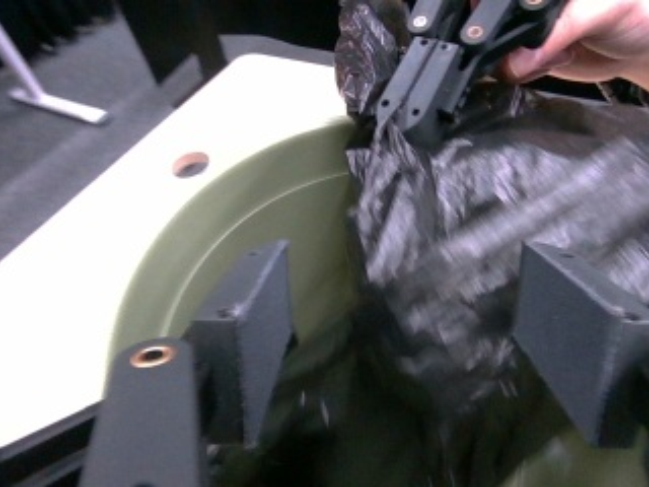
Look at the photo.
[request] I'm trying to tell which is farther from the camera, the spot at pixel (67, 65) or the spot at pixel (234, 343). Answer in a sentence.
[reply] It's the spot at pixel (67, 65).
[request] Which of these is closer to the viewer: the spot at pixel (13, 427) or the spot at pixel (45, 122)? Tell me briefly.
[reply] Looks like the spot at pixel (13, 427).
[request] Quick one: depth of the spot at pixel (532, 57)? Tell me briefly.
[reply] Around 6.8 inches.
